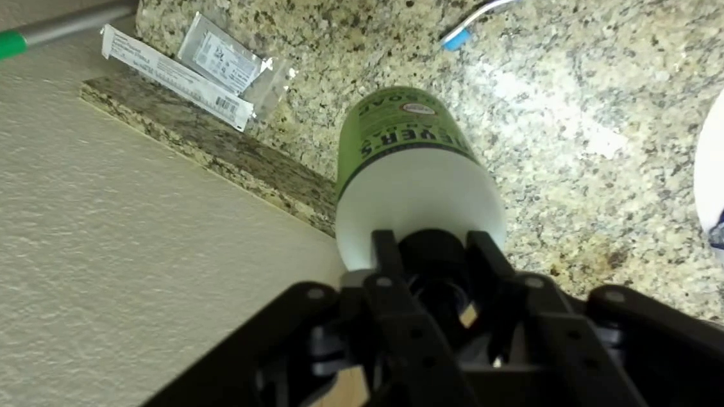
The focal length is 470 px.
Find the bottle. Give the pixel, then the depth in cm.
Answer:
(414, 188), 17.6 cm

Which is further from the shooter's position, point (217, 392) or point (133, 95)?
point (133, 95)

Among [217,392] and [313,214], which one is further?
[313,214]

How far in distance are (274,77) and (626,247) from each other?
0.40 meters

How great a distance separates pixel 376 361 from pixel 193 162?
1.298 feet

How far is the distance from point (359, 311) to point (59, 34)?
1.415ft

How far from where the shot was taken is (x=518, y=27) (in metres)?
0.43

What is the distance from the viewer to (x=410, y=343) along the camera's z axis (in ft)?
0.31

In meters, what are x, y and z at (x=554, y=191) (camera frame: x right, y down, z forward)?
(0.193, -0.012, 0.479)

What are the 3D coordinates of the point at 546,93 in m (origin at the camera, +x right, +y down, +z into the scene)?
(0.171, -0.102, 0.444)

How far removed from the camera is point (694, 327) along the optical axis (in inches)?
4.26

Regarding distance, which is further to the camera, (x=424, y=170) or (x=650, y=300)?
(x=424, y=170)

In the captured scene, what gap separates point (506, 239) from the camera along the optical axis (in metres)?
0.51

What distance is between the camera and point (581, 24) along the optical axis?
1.364 ft

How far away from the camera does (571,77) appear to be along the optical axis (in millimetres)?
434

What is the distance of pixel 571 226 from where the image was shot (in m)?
0.49

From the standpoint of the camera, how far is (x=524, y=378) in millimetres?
94

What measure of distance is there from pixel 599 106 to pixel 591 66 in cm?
3.7
